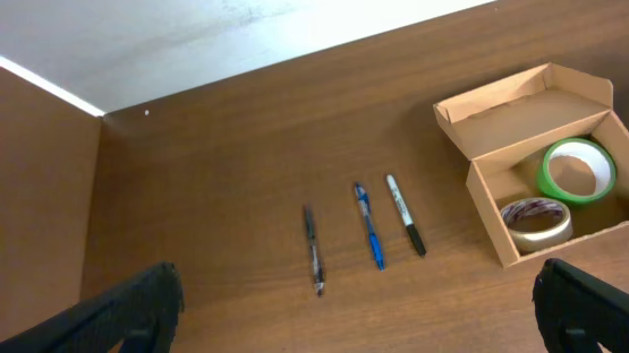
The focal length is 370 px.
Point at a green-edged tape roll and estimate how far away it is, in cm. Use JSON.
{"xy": [578, 148], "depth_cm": 52.0}
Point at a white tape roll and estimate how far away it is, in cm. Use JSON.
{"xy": [535, 206], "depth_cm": 51.6}
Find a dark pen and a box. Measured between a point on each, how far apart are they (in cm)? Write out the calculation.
Dark pen: at (319, 274), depth ≈ 55.4 cm
Box: at (545, 105), depth ≈ 53.9 cm
Difference in the image plane ≈ 42.0 cm
Depth difference = 55.4 - 53.9 = 1.5 cm
Straight-line distance = √(difference in the image plane² + depth difference²) = √(42.0² + 1.5²) = 42.0 cm
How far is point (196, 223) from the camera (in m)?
0.635
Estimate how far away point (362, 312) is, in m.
0.527
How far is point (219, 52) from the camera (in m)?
0.685
